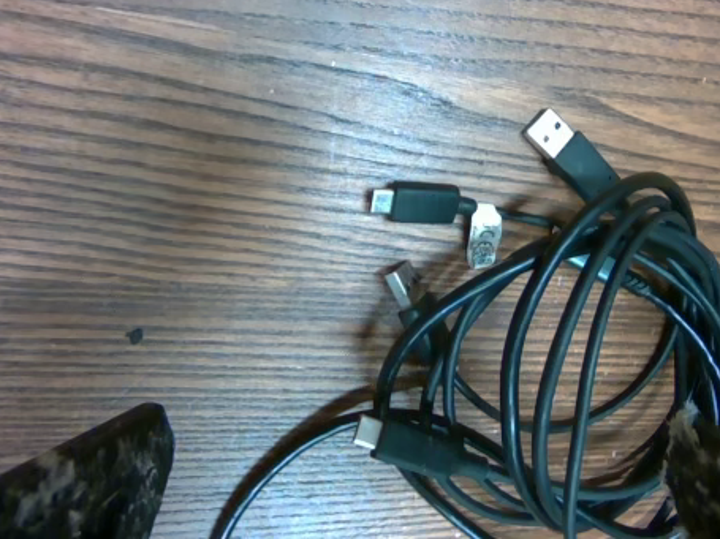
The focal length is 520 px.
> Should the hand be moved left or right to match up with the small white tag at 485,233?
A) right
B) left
A
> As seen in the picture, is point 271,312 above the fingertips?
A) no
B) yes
B
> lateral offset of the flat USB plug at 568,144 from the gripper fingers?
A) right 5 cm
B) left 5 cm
A
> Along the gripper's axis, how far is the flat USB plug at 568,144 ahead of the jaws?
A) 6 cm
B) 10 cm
B
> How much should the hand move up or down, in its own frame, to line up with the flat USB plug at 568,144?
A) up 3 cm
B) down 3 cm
A
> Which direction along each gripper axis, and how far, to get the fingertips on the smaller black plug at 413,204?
Left 0 cm / up 2 cm / forward 8 cm.
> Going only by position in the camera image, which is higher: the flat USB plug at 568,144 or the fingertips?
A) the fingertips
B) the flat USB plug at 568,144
B
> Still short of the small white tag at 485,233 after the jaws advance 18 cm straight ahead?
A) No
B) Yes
A
